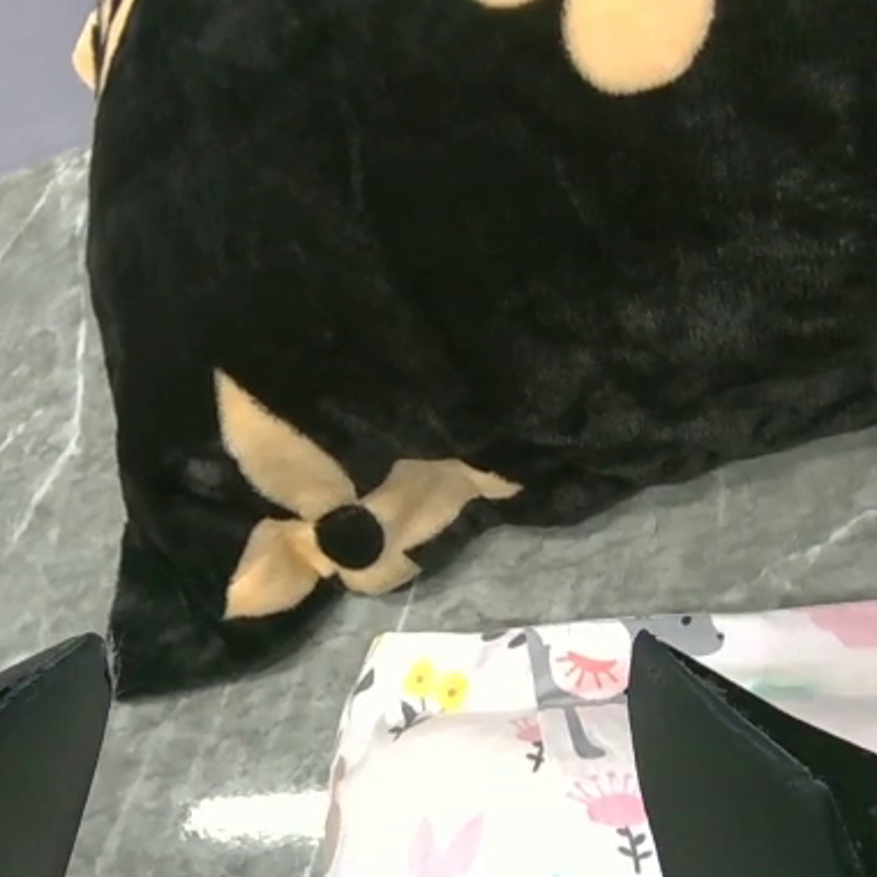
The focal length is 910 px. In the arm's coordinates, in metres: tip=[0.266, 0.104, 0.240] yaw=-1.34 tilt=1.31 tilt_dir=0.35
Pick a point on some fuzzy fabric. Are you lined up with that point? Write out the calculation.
Fuzzy fabric: pixel (451, 266)
Where the gripper would land if lowered vertically: (575, 787)
Gap right in the picture ~ -0.020 m
Gap up in the picture ~ 0.168 m
Picture right, in the arm's axes = (cos(yaw), sin(yaw)) = (cos(-1.34), sin(-1.34)) = (0.229, -0.973)
Picture up, in the arm's axes = (-sin(yaw), cos(yaw)) = (0.973, 0.229)
Move = gap right * picture right + gap up * picture up = -0.020 * (0.229, -0.973) + 0.168 * (0.973, 0.229) = (0.159, 0.058) m
New position = tip + move = (0.266, 0.104) + (0.159, 0.058) = (0.425, 0.162) m
Distance to move = sqrt(0.159**2 + 0.058**2) = 0.169 m
Lined up (within 0.02 m)? 0.169 >= 0.02, so no
